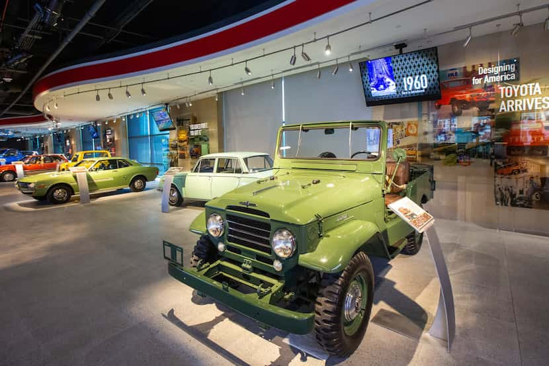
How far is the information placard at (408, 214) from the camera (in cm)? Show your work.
Endpoints: (395, 201), (429, 227)
Actual span ≈ 33.2 cm
Apparent span = √((429 - 395)² + (227 - 201)²) = 43 px
Focal length ≈ 290 px
Depth = focal length · actual span / apparent span = 290 · 33.2 / 43 = 223.9 cm
